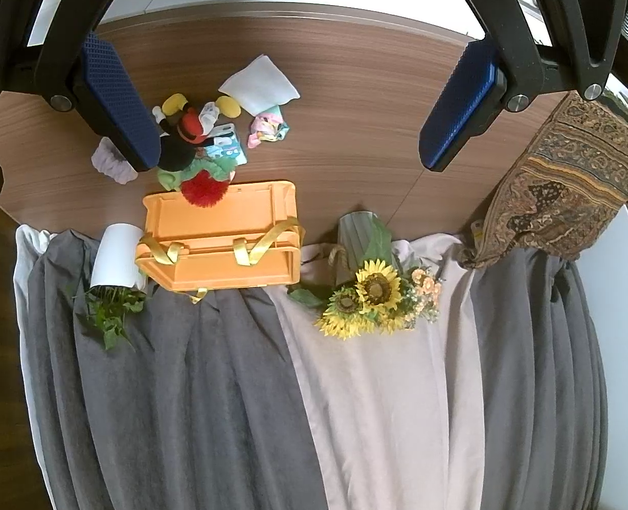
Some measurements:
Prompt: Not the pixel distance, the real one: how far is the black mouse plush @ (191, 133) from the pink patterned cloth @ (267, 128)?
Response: Approx. 4.1 in.

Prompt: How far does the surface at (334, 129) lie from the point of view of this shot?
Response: Approx. 17.8 in.

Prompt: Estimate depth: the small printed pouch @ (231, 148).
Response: Approx. 16.9 in.

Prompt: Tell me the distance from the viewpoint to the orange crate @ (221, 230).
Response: Approx. 20.2 in.

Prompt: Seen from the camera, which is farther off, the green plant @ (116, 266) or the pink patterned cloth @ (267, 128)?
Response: The green plant.

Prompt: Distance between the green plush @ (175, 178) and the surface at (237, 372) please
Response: Approx. 17.6 in.

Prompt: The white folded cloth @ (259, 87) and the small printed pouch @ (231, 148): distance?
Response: Approx. 4.2 in.

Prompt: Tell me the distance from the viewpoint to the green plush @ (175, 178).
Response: Approx. 17.7 in.

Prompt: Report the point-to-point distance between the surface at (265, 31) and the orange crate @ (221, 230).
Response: Approx. 12.9 in.

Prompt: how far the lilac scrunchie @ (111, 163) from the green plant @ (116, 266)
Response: Approx. 11.1 in.

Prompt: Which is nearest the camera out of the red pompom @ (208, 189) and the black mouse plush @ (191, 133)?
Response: The black mouse plush.

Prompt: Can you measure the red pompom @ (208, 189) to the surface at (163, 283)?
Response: Approx. 10.6 in.

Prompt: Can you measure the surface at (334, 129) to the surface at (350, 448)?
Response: Approx. 25.5 in.

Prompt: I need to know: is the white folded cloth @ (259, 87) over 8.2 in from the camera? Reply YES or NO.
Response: YES.

